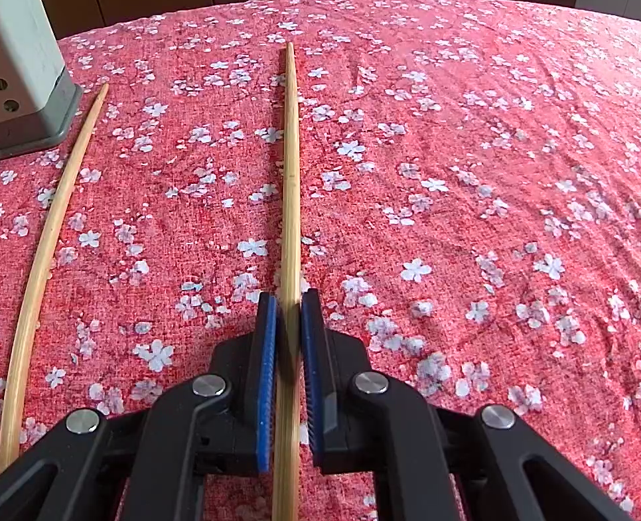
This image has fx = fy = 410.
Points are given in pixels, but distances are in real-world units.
A straight line from the spot at pixel <185, 462> to the spot at pixel <551, 162> would be 194 mm long.
When the spot at pixel <252, 14> and the spot at pixel <438, 514> are compared by camera distance, the farther is the spot at pixel <252, 14>.
The photo places the spot at pixel <391, 236> at a depth of 149 mm.
Out of the spot at pixel <363, 390> and the spot at pixel <551, 162>, the one further from the camera is the spot at pixel <551, 162>.
Relative to the camera, the spot at pixel <185, 462> sits at a depth of 61 mm.
From where the picture was taken, the spot at pixel <478, 439> is about 69 mm away.
A straight line from the spot at pixel <363, 390> to the spot at pixel <438, 514> would be 33 mm long.
